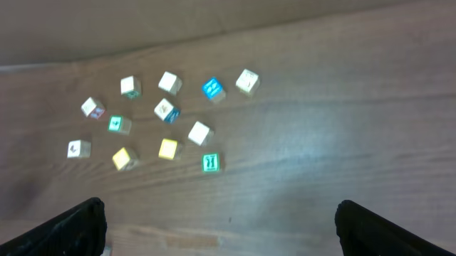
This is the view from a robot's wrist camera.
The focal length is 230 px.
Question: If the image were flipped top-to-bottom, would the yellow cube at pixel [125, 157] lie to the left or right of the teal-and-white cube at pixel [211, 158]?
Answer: left

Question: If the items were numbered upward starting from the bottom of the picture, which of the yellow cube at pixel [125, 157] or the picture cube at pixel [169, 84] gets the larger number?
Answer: the picture cube

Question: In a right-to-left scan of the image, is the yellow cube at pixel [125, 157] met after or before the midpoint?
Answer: after

